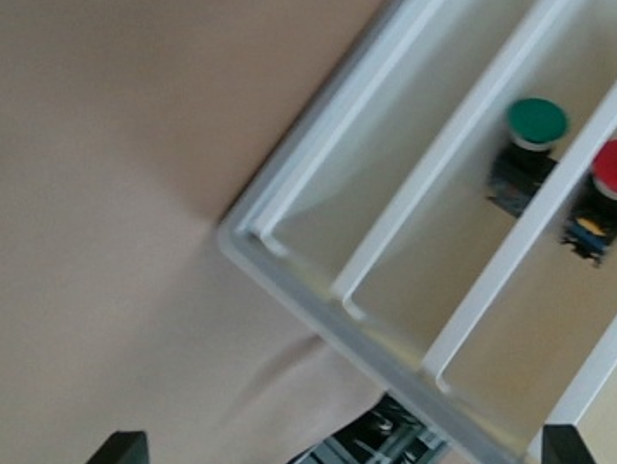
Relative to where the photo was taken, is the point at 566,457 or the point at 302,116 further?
the point at 302,116

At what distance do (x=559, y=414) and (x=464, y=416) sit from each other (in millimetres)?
46

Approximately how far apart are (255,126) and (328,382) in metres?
0.377

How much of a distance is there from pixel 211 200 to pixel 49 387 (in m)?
0.134

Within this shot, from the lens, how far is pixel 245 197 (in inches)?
15.91

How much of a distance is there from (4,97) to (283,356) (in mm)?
363

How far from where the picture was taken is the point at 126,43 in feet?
0.967

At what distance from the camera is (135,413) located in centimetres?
47.1

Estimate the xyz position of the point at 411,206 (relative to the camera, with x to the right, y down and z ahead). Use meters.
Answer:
(0.057, -0.014, 0.365)

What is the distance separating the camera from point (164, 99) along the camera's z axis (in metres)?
0.327

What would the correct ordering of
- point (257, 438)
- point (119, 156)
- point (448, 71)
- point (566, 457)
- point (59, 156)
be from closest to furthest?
point (566, 457) → point (59, 156) → point (119, 156) → point (448, 71) → point (257, 438)

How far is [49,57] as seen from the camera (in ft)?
0.902

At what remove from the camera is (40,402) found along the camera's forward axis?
396 millimetres

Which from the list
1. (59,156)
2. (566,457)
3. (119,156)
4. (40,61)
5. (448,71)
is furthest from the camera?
(448,71)

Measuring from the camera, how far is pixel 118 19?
11.21 inches

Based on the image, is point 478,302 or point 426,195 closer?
point 478,302

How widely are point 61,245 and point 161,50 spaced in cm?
10.6

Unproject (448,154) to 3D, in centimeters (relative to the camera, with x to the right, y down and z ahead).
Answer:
(7.8, -4.3, 36.3)

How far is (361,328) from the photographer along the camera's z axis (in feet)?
1.175

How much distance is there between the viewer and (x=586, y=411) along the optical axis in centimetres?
30.0

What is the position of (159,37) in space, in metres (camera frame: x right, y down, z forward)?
(-0.066, -0.087, 0.304)

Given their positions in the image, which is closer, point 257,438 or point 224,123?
point 224,123

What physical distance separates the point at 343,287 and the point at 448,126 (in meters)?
0.106
